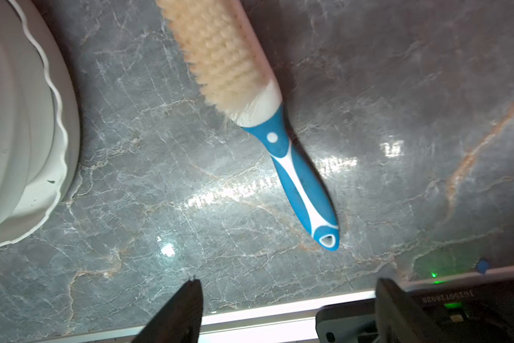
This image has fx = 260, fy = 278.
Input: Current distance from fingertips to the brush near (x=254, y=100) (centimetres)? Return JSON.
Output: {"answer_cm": 8.5}
